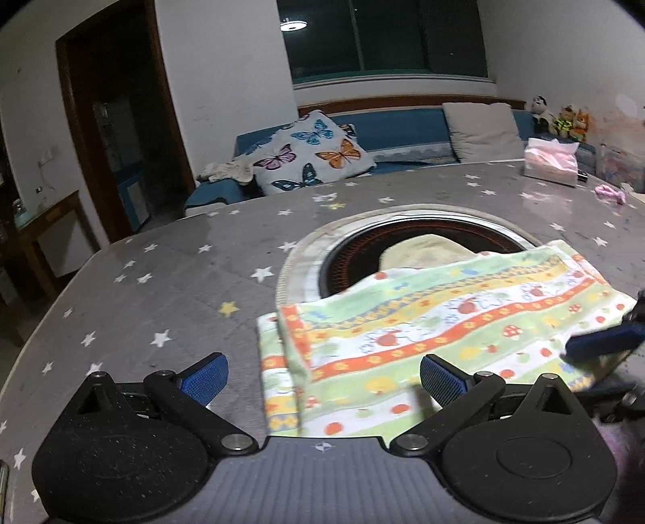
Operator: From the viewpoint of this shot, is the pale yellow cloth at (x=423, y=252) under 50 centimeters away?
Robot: yes
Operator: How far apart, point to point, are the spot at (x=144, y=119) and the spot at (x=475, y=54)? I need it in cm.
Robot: Around 378.5 centimeters, point to point.
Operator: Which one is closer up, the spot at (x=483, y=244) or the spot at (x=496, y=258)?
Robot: the spot at (x=496, y=258)
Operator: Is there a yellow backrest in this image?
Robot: no
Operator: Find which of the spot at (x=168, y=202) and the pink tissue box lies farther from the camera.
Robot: The more distant is the spot at (x=168, y=202).
